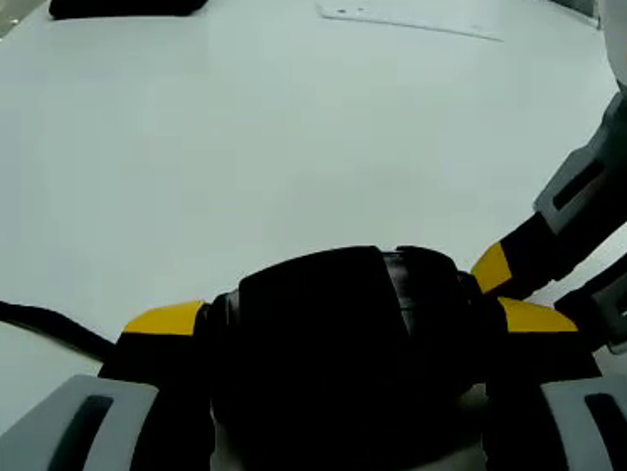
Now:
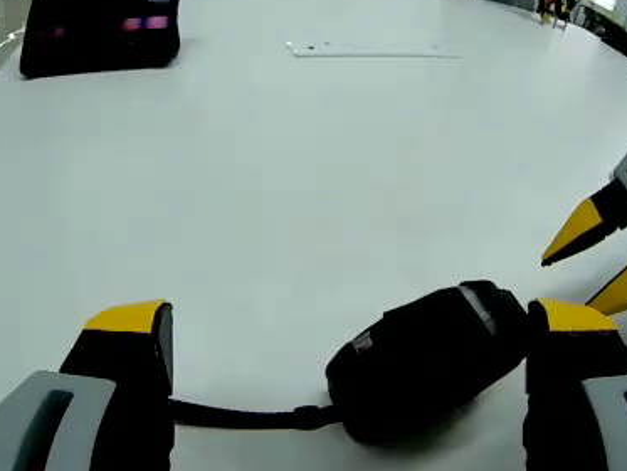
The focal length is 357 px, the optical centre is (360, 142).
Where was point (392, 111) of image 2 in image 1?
[412, 77]
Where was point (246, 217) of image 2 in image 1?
[219, 153]
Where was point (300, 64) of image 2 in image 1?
[328, 25]
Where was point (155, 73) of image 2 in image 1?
[179, 20]
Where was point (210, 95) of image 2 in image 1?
[225, 42]
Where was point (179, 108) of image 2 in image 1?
[189, 50]
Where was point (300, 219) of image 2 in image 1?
[275, 162]
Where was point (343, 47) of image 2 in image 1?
[377, 15]
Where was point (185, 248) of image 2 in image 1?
[150, 173]
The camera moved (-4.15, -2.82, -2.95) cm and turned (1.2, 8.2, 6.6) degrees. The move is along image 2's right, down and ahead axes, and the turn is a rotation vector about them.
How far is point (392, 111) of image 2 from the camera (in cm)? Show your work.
In image 1: (412, 77)
Lens distortion: small
Without the rotation = (412, 77) rotated by (-1.2, -8.2, -6.6) degrees = (353, 83)
Disparity in x = 353 - 392 = -39 px
Pixels from centre = 353 - 360 = -7 px
Depth = (focal length · move right - pixels from centre · move ahead) / disparity = (357 · (-4.15) - (-7) · (-2.95)) / (-39) = (-1481.55 - 20.65) / (-39) = -1502.2 / (-39) = 38.5 cm
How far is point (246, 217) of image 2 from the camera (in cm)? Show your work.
In image 1: (219, 153)
Lens distortion: too large to triangulate
Depth by eye ≈ 23.3 cm
